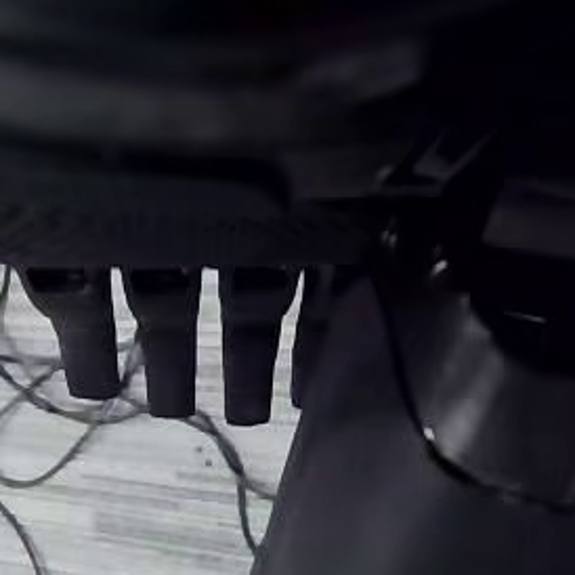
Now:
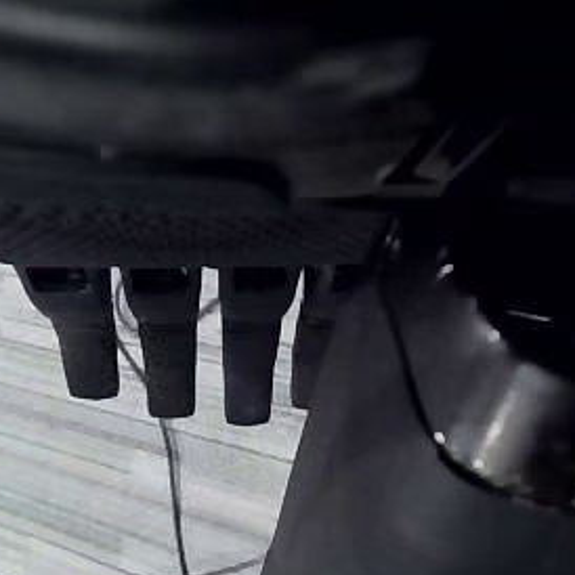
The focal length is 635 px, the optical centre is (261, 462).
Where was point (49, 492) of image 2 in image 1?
out of view
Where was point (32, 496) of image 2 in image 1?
out of view
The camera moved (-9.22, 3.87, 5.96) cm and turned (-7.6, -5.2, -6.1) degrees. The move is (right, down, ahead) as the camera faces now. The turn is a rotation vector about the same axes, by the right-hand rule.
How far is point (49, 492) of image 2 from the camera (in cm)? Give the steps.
Same point in image 1: out of view, so can't triangulate
Estimated depth ~ 85.5 cm
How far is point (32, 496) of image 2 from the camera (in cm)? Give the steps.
Same point in image 1: out of view, so can't triangulate
Estimated depth ~ 86.9 cm
